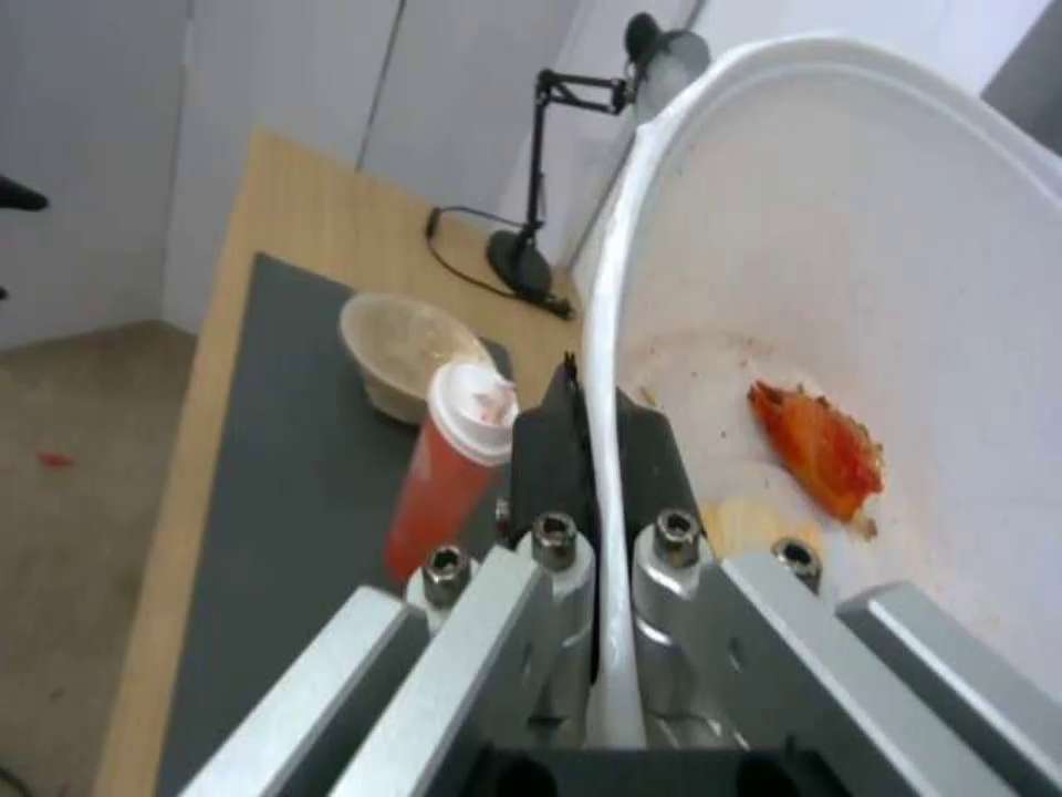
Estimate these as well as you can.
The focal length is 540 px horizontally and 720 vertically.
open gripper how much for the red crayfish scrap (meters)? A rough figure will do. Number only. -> 0.04
